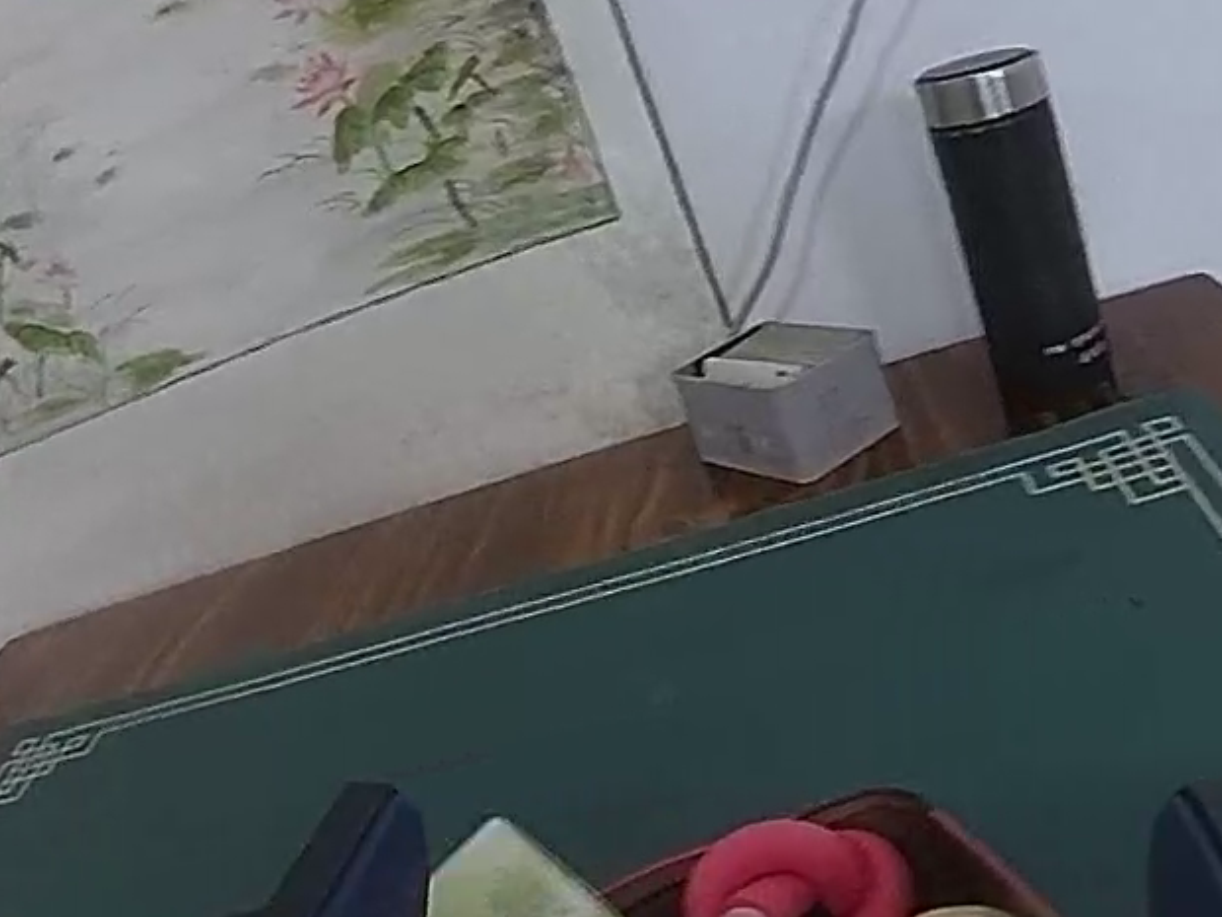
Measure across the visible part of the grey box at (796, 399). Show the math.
Actual size ≈ 12.3 cm
Edge pixels: (691, 434), (886, 370)
Size in the image = √((886 - 691)² + (434 - 370)²) = 205 px
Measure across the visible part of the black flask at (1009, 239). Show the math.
Actual size ≈ 6.7 cm
Edge pixels: (961, 253), (1081, 220)
Size in the image = √((1081 - 961)² + (253 - 220)²) = 124 px
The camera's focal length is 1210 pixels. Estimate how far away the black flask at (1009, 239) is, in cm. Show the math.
Depth = focal length · actual size / size in the image = 1210 · 6.7 / 124 = 65.4 cm
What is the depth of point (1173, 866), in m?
0.104
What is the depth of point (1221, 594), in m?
0.449
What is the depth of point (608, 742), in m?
0.493
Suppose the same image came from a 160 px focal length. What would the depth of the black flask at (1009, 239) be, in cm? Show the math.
Depth = focal length · actual size / size in the image = 160 · 6.7 / 124 = 8.6 cm
